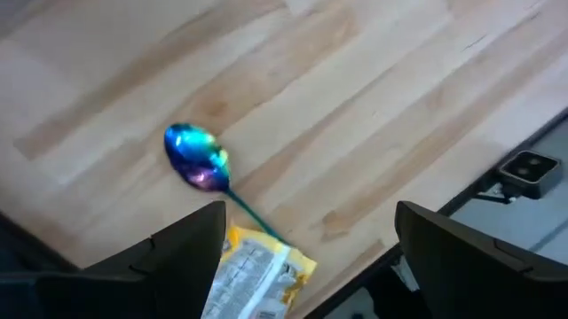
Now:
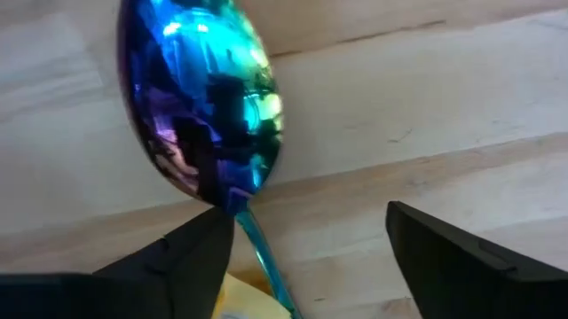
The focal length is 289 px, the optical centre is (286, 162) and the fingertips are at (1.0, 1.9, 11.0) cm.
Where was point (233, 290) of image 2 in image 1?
[243, 230]
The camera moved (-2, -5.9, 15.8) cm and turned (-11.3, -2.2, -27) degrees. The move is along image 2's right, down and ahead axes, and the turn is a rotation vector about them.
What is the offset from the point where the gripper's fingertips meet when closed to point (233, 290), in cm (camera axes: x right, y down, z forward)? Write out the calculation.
In image 1: (243, 230)
Lens distortion: small
With the camera's turn undone = (243, 230) rotated by (11.3, 2.2, 27) degrees = (242, 150)
Parallax in y = 150 − 290 = -140 px
Pixels from centre = 150 − 162 = -12 px
Depth = (focal length × move down − pixels from centre × move ahead) ÷ parallax = (289 × (-5.9) − (-12) × 15.8) ÷ (-140) = (-1705.1 − (-189.6)) ÷ (-140) = -1515.5 ÷ (-140) = 10.8 cm
Right of the camera = (x − centre x) × depth ÷ focal length = (233 − 286) × 10.8 ÷ 289 = -2.0 cm
Down from the camera = (y − centre y) × depth ÷ focal length = (290 − 162) × 10.8 ÷ 289 = 4.8 cm
Offset = (right, down, depth) − fingertips = (-2.0, 4.8, 10.8) − (1.0, 1.9, 11.0) = (-3.0, 2.9, -0.2) cm
If I closed now, would that point be between the fingertips? no
